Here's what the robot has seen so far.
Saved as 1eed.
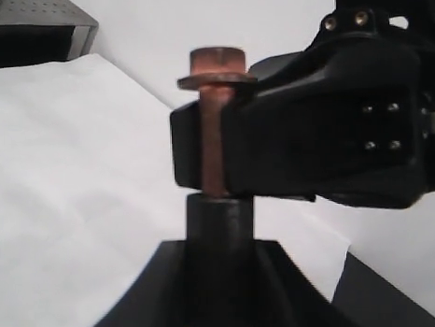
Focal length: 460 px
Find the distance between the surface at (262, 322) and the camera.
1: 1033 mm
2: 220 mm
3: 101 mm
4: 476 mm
3

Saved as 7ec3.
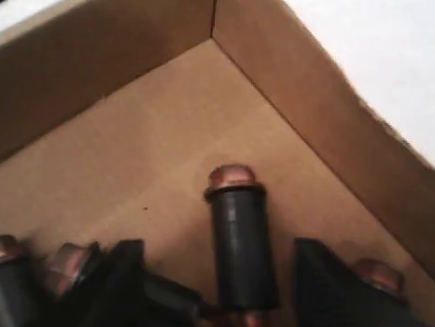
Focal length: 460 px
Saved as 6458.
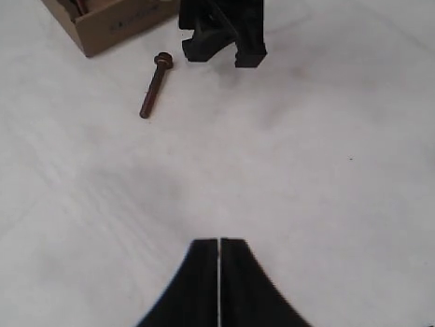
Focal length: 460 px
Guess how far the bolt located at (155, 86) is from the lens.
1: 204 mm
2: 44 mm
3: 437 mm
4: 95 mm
3

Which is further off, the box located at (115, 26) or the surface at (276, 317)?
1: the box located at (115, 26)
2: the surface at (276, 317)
1

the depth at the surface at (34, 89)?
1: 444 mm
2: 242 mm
1

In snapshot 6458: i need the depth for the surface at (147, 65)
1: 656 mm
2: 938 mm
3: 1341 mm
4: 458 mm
4

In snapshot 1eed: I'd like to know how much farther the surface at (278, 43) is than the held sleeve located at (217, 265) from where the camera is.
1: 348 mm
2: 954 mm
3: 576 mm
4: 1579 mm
3

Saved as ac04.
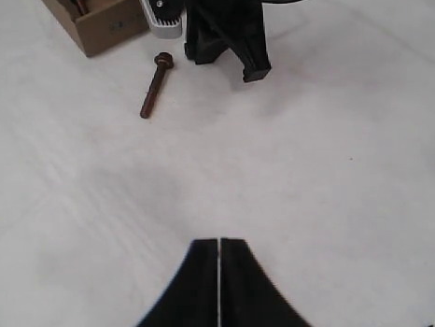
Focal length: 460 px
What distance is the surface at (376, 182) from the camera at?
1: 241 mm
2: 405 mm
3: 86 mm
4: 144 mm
2

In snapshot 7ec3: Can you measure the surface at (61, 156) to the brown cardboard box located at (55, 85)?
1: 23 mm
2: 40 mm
1

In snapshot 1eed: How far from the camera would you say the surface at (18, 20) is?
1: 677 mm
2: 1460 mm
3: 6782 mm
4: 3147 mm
1

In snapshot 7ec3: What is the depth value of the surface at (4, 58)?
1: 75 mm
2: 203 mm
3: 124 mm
3

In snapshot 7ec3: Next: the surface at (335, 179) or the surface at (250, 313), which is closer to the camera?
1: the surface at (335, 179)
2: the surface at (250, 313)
2

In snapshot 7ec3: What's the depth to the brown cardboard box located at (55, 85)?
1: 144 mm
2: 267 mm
1

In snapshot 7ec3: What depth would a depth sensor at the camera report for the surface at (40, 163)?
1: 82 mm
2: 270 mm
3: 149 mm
3

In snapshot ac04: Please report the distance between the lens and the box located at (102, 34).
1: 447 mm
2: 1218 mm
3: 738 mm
1

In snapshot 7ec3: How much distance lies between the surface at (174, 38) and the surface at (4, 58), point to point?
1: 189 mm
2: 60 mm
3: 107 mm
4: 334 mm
2

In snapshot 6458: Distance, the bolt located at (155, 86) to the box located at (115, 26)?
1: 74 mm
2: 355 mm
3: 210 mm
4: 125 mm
1

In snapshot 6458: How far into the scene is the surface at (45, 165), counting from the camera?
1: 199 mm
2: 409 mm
2

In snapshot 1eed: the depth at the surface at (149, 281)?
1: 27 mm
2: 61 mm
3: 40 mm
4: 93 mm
4

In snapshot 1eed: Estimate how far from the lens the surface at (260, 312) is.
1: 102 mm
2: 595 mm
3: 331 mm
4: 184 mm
1

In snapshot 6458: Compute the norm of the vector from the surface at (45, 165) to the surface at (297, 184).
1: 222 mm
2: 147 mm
1

